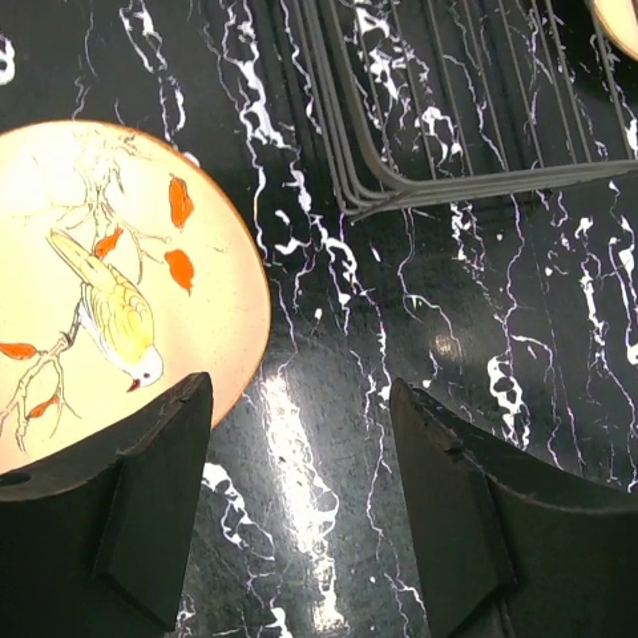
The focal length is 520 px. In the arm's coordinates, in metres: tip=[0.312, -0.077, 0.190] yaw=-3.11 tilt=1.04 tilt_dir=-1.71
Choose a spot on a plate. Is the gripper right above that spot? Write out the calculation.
Plate: pixel (72, 269)
Where the gripper would land: (231, 395)
Offset right in the picture ≈ -0.092 m
Offset up in the picture ≈ 0.071 m
Picture right, in the arm's axes = (cos(yaw), sin(yaw)) = (cos(-3.11), sin(-3.11)) = (-1.000, -0.032)
Picture up, in the arm's axes = (-sin(yaw), cos(yaw)) = (0.032, -1.000)
Move = offset right × picture right + offset up × picture up = -0.092 × (-1.000, -0.032) + 0.071 × (0.032, -1.000) = (0.094, -0.068) m
Target = tip + move = (0.312, -0.077) + (0.094, -0.068) = (0.406, -0.145) m
Distance to move = √(0.094² + (-0.068)²) = 0.116 m
Lined up (within 0.02 m)? 0.116 ≥ 0.02, so no
